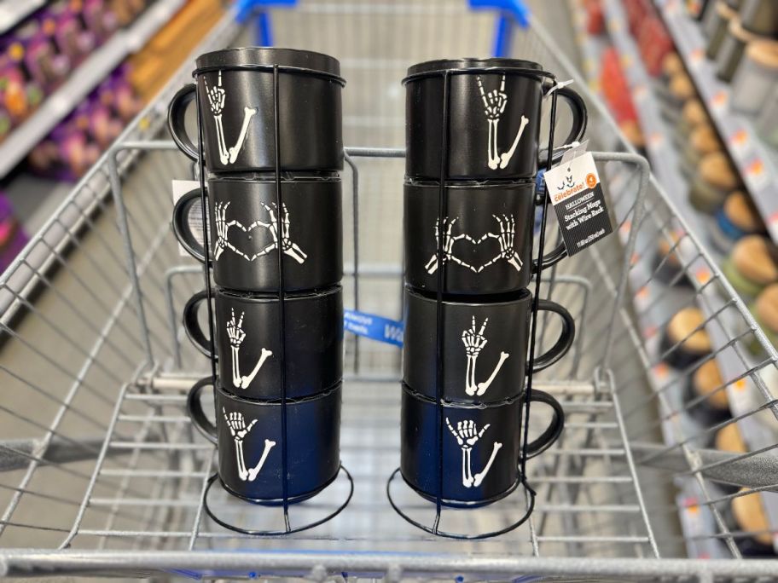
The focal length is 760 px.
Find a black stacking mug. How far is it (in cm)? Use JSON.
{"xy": [480, 118], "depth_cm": 48.6}
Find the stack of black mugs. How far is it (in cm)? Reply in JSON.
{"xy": [268, 266], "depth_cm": 51.4}
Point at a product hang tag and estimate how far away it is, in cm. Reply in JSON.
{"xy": [578, 201], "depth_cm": 55.2}
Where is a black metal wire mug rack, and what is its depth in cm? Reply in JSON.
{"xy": [250, 160], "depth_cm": 50.0}
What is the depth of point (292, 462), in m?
0.549
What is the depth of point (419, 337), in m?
0.540
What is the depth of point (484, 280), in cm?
51.4
